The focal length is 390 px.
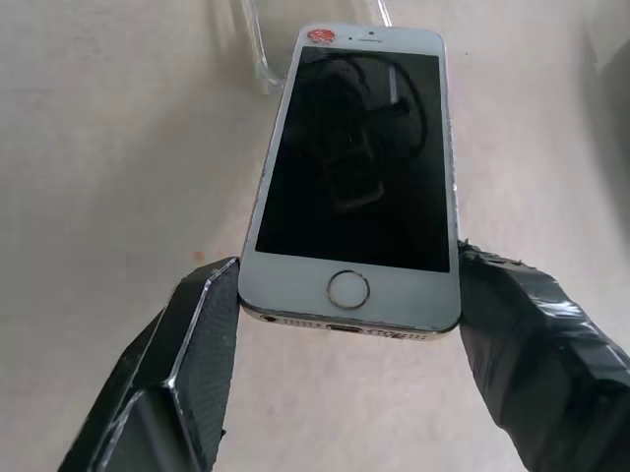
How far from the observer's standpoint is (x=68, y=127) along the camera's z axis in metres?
0.133

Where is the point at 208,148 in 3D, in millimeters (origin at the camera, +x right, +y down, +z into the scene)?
(-37, -32, 143)

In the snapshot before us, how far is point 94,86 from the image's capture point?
0.460 ft

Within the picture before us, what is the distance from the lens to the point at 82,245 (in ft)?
0.399

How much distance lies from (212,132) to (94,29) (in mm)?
61

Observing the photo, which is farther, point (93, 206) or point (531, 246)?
point (531, 246)

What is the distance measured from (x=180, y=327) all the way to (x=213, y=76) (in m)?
0.119

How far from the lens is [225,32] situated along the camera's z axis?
16.0 cm

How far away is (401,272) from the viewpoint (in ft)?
0.307

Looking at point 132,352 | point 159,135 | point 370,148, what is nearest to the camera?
point 132,352

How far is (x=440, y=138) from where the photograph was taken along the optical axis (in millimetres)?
114

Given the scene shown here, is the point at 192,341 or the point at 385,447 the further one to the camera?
the point at 385,447

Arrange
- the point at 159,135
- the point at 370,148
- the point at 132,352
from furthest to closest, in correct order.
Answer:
1. the point at 159,135
2. the point at 370,148
3. the point at 132,352

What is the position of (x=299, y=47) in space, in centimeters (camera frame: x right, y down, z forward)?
(-0.3, -6.6, 13.6)

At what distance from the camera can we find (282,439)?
12.1 centimetres

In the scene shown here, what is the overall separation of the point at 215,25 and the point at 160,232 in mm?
93

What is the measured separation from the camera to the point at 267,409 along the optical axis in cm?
12.2

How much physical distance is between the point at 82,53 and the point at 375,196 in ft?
0.405

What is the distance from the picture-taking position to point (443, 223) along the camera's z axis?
9.9 cm

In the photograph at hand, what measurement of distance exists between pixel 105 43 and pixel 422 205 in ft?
0.438

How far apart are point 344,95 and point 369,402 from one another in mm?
102

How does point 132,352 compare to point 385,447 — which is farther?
point 385,447

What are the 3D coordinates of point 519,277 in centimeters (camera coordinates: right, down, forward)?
(4.0, 0.8, 7.3)
